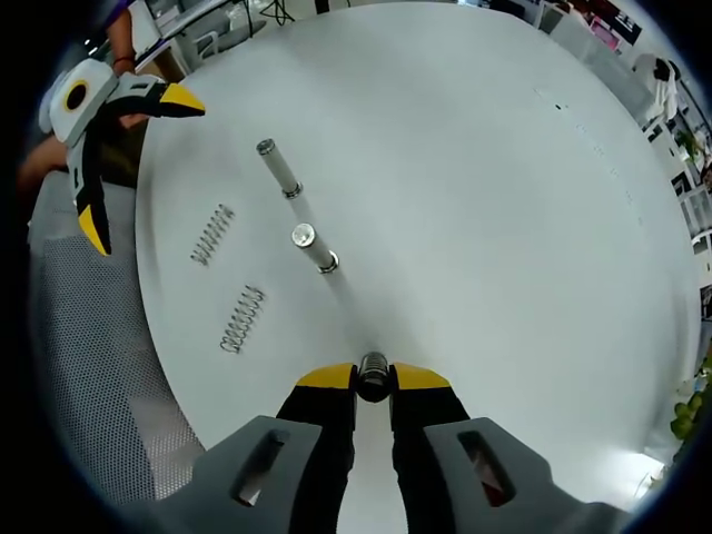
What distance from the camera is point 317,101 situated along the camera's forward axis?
0.20 meters

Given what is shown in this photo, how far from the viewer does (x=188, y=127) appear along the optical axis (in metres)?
0.21

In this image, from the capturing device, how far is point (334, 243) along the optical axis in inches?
6.48

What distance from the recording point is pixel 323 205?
172 mm

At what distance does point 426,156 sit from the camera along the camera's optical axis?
180mm

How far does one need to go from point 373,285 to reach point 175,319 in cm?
17.8

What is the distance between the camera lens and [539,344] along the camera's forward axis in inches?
5.50

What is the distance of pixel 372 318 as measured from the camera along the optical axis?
151mm

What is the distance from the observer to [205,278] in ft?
0.53

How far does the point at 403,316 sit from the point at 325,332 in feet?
0.17

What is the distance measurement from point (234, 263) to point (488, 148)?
0.24m

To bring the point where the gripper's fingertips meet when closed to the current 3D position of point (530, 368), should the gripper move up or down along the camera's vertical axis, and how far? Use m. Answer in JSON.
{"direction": "down", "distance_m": 0.019}

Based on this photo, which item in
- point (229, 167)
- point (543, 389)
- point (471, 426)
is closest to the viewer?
point (471, 426)

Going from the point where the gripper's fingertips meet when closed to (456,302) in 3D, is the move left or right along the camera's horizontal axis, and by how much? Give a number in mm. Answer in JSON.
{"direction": "right", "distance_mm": 59}

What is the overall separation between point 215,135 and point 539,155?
361 millimetres

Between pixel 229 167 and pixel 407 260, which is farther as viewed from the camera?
pixel 229 167

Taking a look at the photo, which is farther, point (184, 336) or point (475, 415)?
point (184, 336)

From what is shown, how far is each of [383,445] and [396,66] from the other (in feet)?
1.27

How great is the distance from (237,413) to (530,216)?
290 mm

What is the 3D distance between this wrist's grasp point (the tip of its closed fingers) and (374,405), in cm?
3.5

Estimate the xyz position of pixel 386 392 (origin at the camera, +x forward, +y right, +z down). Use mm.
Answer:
(100, 10, 61)

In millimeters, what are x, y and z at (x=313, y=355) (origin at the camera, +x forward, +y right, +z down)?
(147, -35, 61)

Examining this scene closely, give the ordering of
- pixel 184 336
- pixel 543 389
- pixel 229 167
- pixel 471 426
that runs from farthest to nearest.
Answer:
pixel 229 167 → pixel 184 336 → pixel 543 389 → pixel 471 426

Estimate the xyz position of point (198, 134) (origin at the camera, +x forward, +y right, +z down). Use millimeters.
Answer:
(208, -209, -163)

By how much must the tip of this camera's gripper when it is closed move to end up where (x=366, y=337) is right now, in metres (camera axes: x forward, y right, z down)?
(0.023, -0.003, -0.014)

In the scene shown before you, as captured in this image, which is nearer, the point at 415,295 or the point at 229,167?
the point at 415,295

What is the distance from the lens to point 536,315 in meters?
0.14
